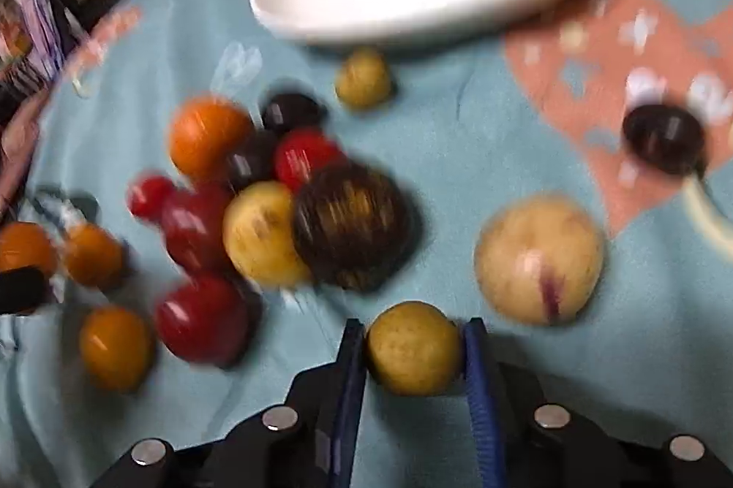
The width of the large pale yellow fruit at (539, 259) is 4.0 centimetres.
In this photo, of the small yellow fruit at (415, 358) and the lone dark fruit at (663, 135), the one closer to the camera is the small yellow fruit.
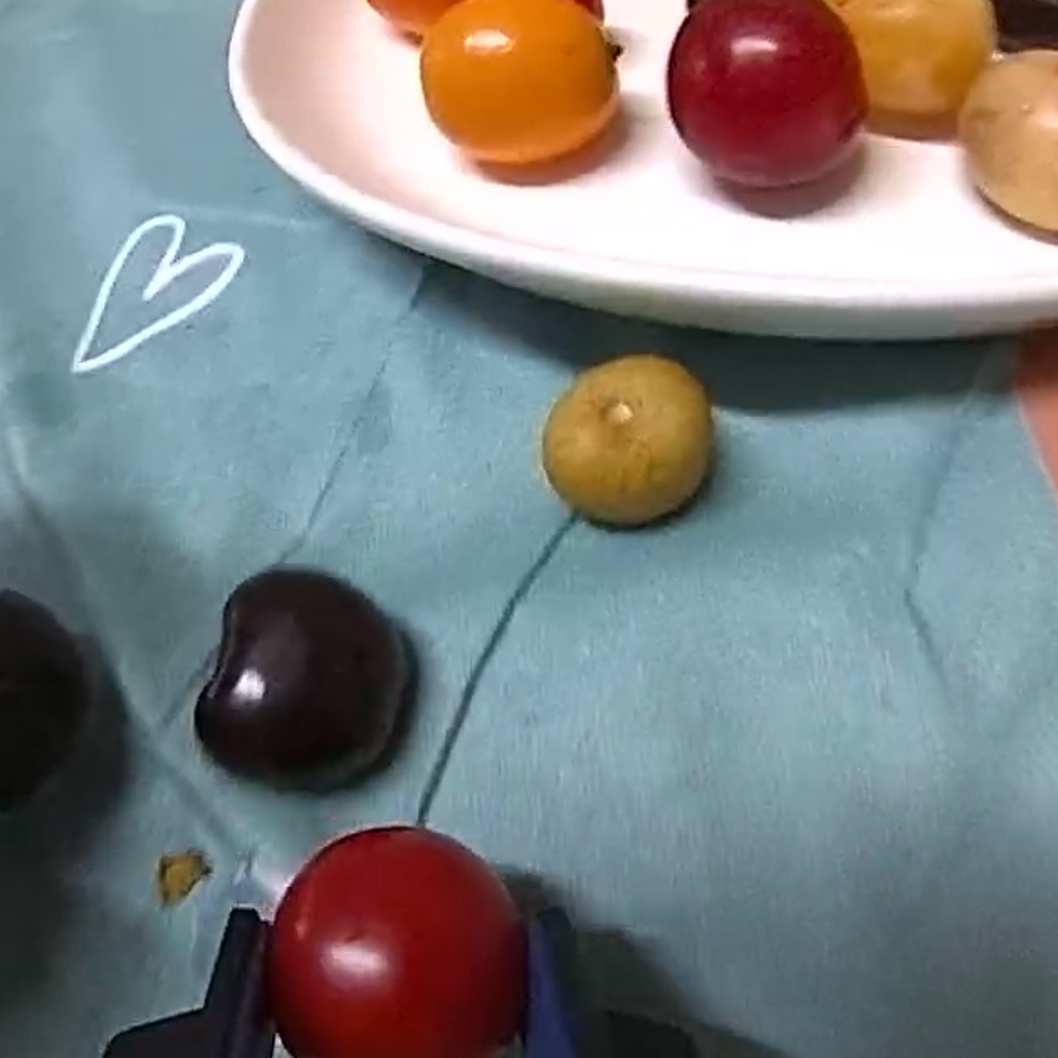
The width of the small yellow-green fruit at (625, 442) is 2.7 centimetres.
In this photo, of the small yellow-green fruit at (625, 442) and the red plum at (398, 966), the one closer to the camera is the red plum.
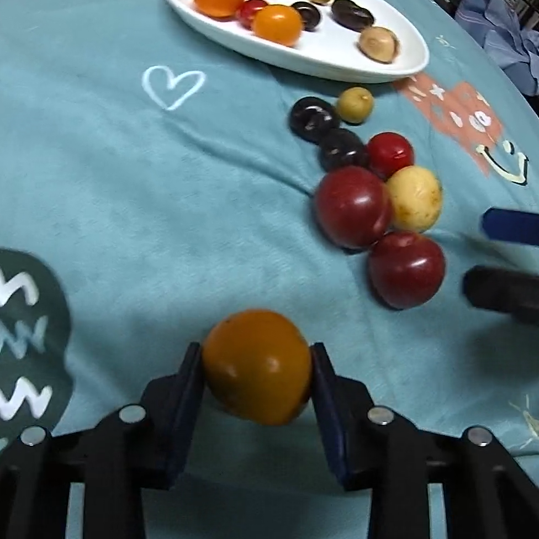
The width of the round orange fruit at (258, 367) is 3.5 centimetres.
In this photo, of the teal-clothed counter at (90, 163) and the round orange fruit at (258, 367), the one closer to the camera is the round orange fruit.
